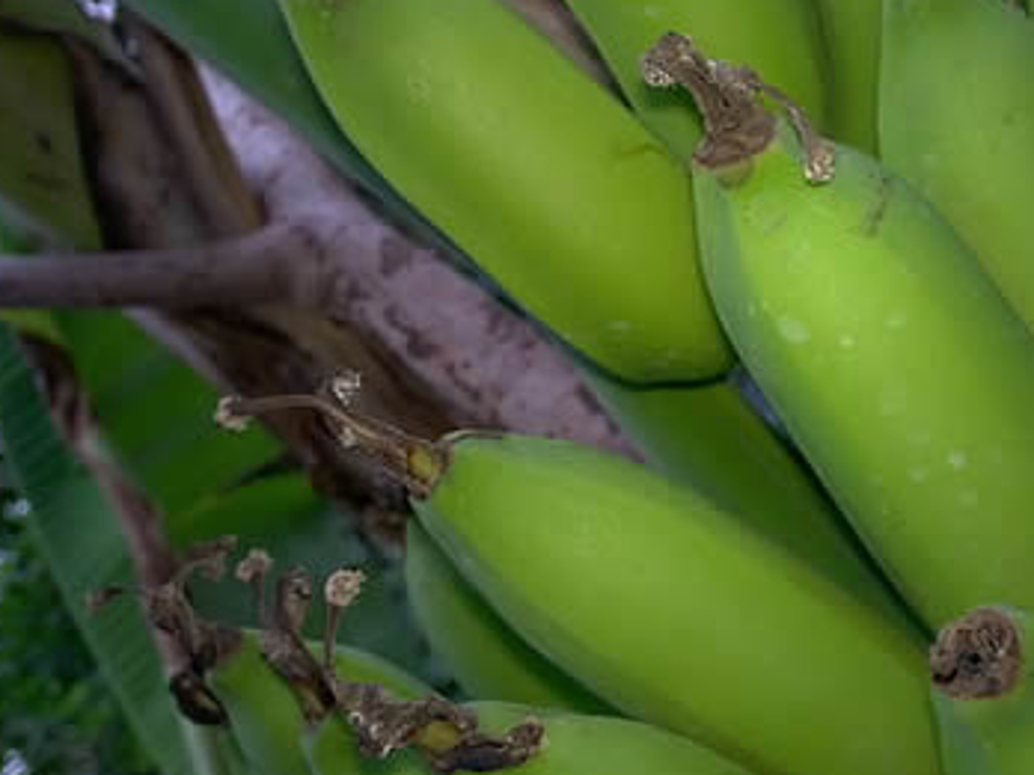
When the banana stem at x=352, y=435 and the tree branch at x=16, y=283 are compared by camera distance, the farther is the tree branch.
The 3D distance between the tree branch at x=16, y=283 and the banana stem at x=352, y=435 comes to 6 inches.
